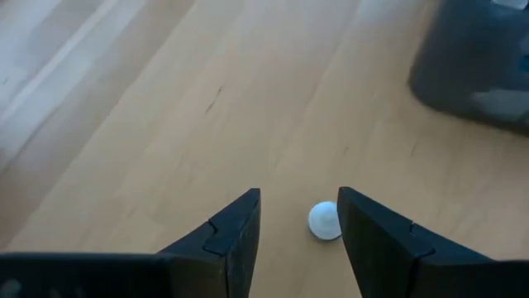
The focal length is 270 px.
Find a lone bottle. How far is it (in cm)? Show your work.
Position in the image: (325, 221)
Edge pixels: (320, 201), (326, 240)
Span in the image = sqrt((326 - 320)**2 + (240 - 201)**2) = 39 px
Actual span ~ 2.2 cm
Depth = focal length * actual span / span in the image = 270 * 2.2 / 39 = 15.2 cm
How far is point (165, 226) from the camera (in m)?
0.167
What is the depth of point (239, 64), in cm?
21.9
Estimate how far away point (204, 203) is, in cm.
17.2
